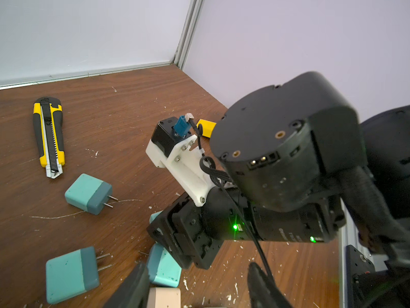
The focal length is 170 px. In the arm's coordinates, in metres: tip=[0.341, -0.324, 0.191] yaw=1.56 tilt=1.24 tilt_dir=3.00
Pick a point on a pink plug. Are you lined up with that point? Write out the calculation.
Pink plug: at (164, 297)
Spot straight below the gripper: (145, 305)
Error right in the picture ≈ 0.016 m
Error up in the picture ≈ 0.005 m
Picture right, in the arm's axes = (cos(yaw), sin(yaw)) = (cos(1.56), sin(1.56)) = (0.011, 1.000)
Picture up, in the arm's axes = (-sin(yaw), cos(yaw)) = (-1.000, 0.011)
Move = error right × picture right + error up × picture up = 0.016 × (0.011, 1.000) + 0.005 × (-1.000, 0.011) = (-0.005, 0.016) m
Goal = tip + move = (0.341, -0.324) + (-0.005, 0.016) = (0.336, -0.308) m
Length of the move = √((-0.005)² + 0.016²) = 0.017 m
Lined up (within 0.02 m)? 0.017 < 0.02, so yes
